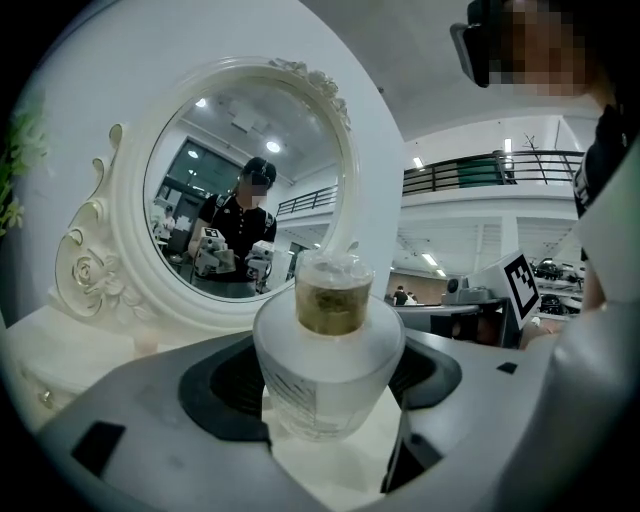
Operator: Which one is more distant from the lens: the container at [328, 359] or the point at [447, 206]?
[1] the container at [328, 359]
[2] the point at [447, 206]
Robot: 2
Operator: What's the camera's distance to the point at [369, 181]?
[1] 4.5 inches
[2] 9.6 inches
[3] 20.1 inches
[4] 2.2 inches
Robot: 3
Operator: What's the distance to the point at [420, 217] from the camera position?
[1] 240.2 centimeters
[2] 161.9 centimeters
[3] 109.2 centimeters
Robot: 1
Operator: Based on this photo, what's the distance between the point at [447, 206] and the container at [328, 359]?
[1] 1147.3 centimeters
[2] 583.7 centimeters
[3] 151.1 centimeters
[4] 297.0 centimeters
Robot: 4
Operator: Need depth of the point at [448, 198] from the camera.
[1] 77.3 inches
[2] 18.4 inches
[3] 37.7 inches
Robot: 1
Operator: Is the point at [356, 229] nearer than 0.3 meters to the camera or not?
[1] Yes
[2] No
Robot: 2
